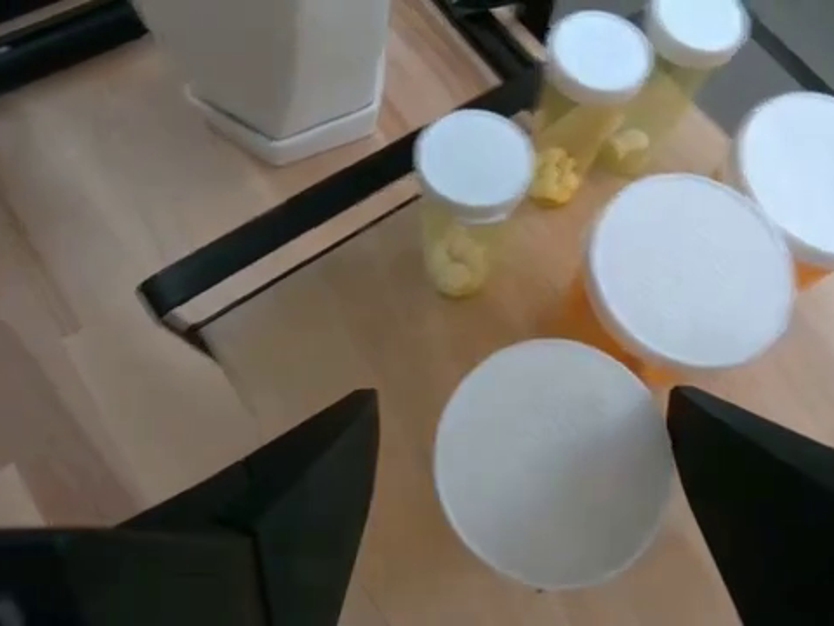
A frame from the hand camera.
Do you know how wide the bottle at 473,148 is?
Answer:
0.023 metres.
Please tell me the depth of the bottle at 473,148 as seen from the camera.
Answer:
0.128 metres.
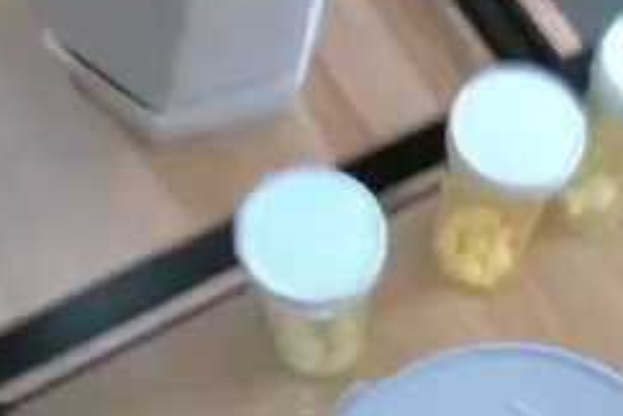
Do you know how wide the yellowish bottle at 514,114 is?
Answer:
0.022 metres.
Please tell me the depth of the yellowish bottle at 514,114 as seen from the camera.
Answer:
0.161 metres.
